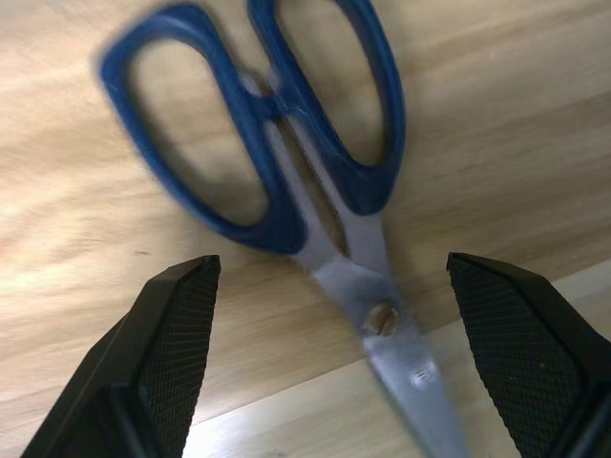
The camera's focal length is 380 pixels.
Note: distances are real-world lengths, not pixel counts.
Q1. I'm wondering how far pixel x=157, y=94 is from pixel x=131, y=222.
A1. 3.8 centimetres

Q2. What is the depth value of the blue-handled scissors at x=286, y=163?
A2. 11.4 centimetres

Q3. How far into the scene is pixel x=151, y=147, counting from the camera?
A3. 10.8 centimetres

